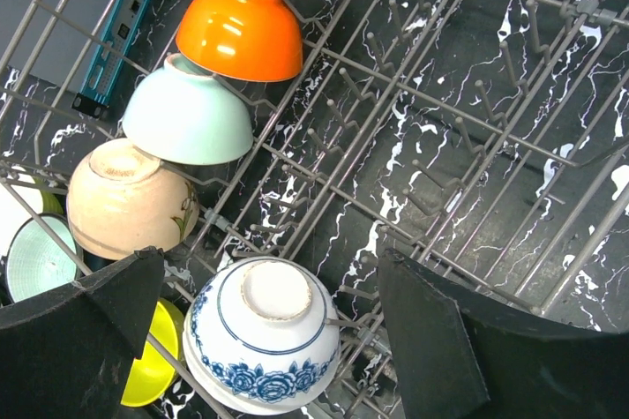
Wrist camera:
Q1. Determine how far the end effector tips are from the dish rack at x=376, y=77. I need it in meters. Format: JSON
A1. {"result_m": 0.257}

Q2. distance from fingertips to the patterned bowl at x=262, y=346? I need it in meters. Format: JSON
A2. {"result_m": 0.108}

Q3. What is the current distance between the fingertips and the orange bowl at x=238, y=37? I need it in meters. Format: JSON
A3. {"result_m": 0.226}

Q4. How far are you from the yellow bowl at x=153, y=374? Measure from the fingertips. I need it in meters. Format: JSON
A4. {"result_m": 0.343}

